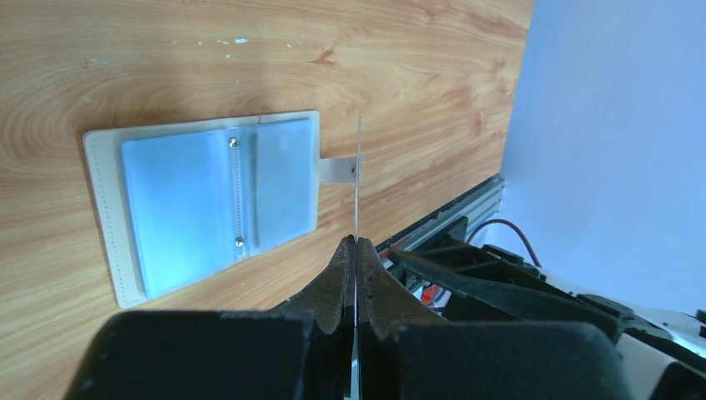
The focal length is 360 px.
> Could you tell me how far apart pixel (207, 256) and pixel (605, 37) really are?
69.6 cm
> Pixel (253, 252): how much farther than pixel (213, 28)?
6.4 cm
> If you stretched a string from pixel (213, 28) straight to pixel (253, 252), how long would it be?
15.1 cm
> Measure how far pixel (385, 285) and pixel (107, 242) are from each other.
17.1 cm
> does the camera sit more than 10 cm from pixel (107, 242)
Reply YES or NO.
YES
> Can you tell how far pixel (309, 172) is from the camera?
28.9 cm
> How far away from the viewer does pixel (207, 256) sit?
23.7 cm
